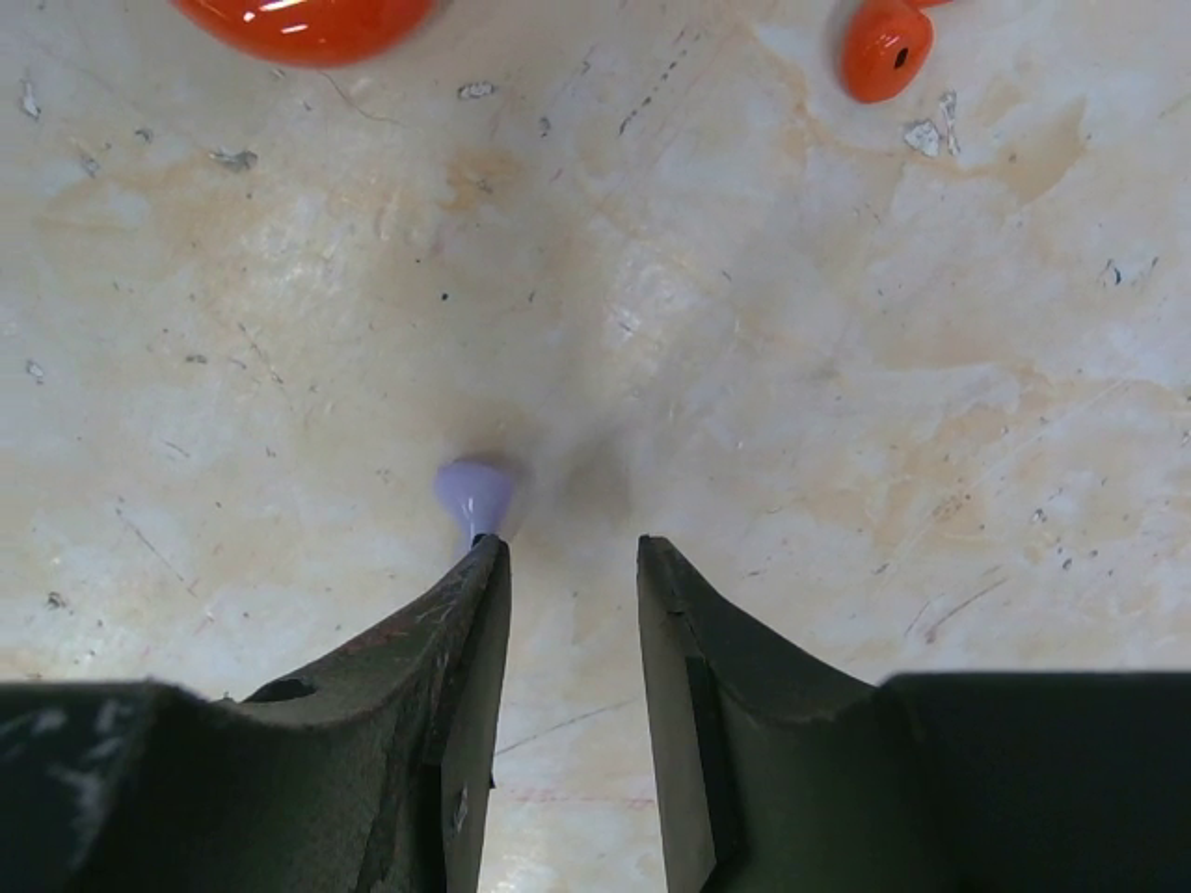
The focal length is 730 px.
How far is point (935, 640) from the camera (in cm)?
19.8
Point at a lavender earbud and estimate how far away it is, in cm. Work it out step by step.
Position in the image: (475, 497)
Edge pixels: (456, 459), (501, 524)
Apparent size = √((501 - 456)² + (524 - 459)²) = 79 px
Real size ≈ 1.7 cm
Depth = focal length × real size / apparent size = 730 × 1.7 / 79 = 15.7 cm
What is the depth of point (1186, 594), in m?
0.205
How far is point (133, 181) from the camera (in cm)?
12.3
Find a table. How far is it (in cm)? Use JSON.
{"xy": [838, 337], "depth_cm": 15.5}
